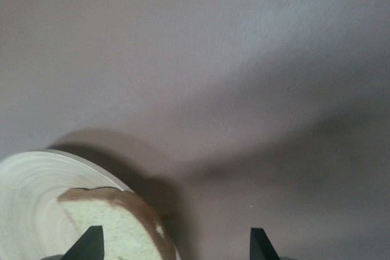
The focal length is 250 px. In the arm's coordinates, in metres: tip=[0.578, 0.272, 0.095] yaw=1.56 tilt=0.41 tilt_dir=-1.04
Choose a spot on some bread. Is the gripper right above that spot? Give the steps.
Bread: pixel (117, 235)
Going straight down, the gripper lands at: (217, 173)
Gap right in the image ≈ -0.093 m
Gap up in the image ≈ -0.064 m
Image right, in the arm's axes = (cos(yaw), sin(yaw)) = (cos(1.56), sin(1.56)) = (0.011, 1.000)
Image up, in the arm's axes = (-sin(yaw), cos(yaw)) = (-1.000, 0.011)
Move = gap right * image right + gap up * image up = -0.093 * (0.011, 1.000) + (-0.064) * (-1.000, 0.011) = (0.063, -0.094) m
New position = tip + move = (0.578, 0.272) + (0.063, -0.094) = (0.641, 0.178) m
Length of the move = sqrt(0.063^2 + (-0.094)^2) = 0.113 m
Lined up (within 0.02 m)? 0.113 >= 0.02, so no
